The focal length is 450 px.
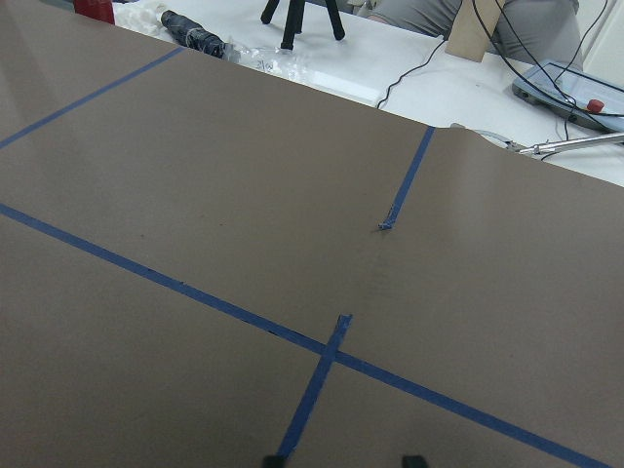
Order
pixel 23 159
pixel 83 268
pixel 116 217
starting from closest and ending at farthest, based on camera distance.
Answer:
pixel 83 268 < pixel 116 217 < pixel 23 159

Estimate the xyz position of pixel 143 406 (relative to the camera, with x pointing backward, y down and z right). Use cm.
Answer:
(-30.2, 11.3, -11.2)

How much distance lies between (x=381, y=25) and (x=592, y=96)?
54.4 cm

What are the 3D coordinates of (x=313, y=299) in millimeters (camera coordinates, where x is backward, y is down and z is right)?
(-384, 54, 1)

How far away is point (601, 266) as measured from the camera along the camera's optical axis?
1.519ft

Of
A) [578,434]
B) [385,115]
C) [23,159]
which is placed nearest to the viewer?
[578,434]

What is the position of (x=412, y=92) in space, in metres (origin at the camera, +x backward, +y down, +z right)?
(-0.942, -0.300, 0.209)

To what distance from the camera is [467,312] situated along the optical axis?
0.396 m

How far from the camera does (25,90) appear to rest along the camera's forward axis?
1.835 ft

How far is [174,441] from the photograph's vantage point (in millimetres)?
288

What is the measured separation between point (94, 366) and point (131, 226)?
14.2 cm

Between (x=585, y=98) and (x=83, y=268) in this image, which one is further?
(x=585, y=98)

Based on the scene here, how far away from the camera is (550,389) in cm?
35.1

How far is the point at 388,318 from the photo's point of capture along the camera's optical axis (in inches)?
14.96

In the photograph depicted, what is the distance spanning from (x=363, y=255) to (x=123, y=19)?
0.856 meters

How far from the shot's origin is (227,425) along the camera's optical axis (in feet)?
0.984

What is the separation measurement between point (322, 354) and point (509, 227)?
26.9 centimetres

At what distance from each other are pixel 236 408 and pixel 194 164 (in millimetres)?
282

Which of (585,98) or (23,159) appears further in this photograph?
(585,98)

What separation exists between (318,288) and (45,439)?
0.724 ft

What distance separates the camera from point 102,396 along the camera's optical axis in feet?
0.994

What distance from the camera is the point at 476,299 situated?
40.8 centimetres

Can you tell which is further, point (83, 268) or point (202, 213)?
point (202, 213)
